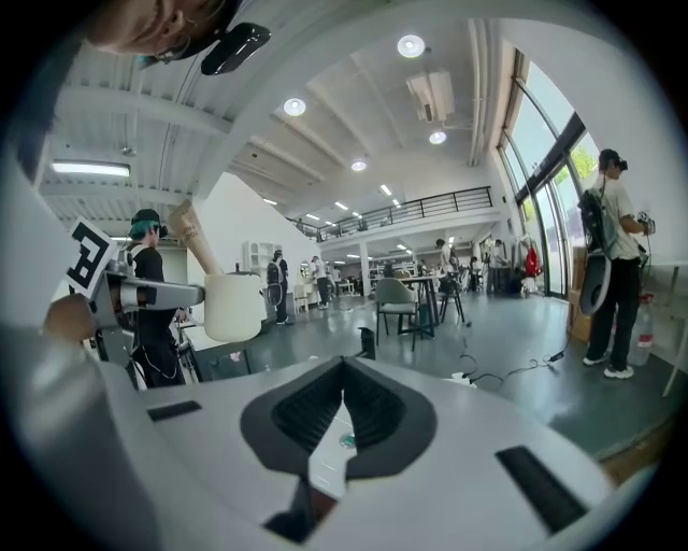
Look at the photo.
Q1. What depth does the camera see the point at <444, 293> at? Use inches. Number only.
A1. 91.4

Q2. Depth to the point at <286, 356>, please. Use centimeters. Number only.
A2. 166.7

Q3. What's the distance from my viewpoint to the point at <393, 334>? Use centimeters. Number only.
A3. 210.5

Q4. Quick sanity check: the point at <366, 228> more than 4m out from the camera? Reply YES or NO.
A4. YES.

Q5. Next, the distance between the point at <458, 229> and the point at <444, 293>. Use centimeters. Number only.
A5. 496.3

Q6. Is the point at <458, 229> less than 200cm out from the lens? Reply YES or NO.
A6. NO.

